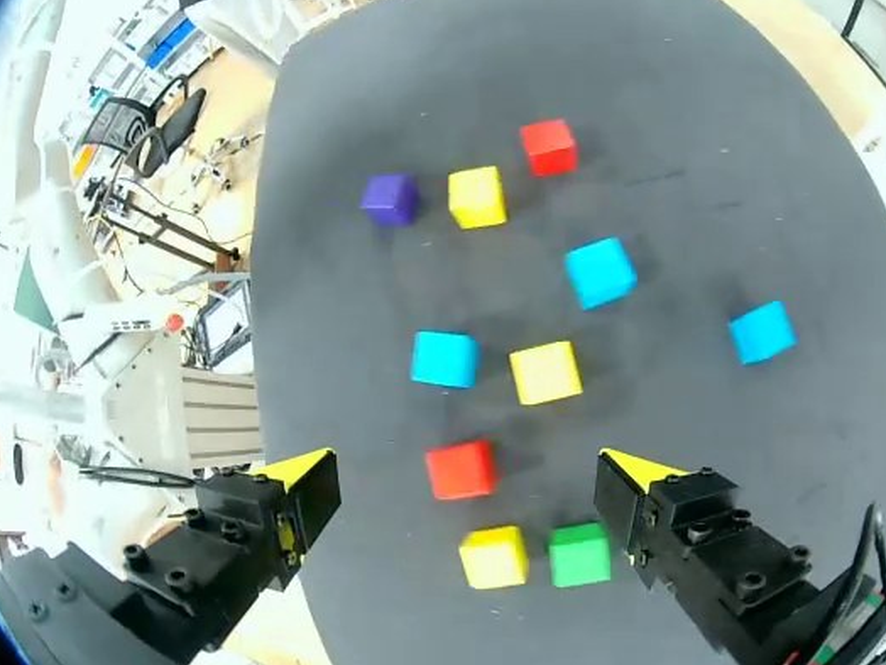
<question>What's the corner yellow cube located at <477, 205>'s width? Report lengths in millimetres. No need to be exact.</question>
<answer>34</answer>
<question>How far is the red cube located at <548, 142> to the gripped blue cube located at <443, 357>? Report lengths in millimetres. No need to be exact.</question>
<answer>162</answer>
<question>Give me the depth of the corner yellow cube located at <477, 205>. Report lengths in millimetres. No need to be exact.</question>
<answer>222</answer>
